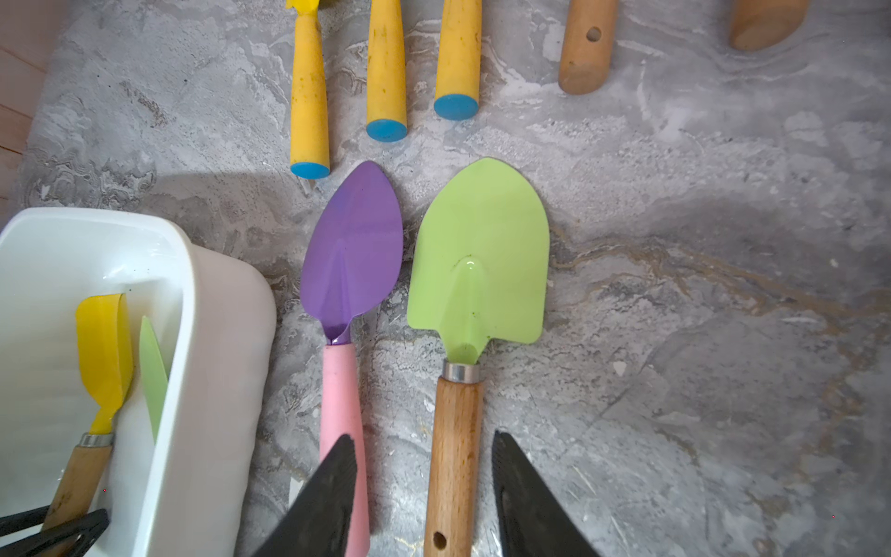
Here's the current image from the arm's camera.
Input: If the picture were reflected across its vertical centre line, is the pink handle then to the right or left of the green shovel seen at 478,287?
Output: right
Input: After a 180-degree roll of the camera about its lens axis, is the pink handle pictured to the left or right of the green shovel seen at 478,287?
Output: right
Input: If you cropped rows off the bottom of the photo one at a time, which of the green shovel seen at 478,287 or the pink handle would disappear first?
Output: the pink handle
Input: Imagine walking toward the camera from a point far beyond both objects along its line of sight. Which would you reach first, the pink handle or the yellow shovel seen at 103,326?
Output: the yellow shovel
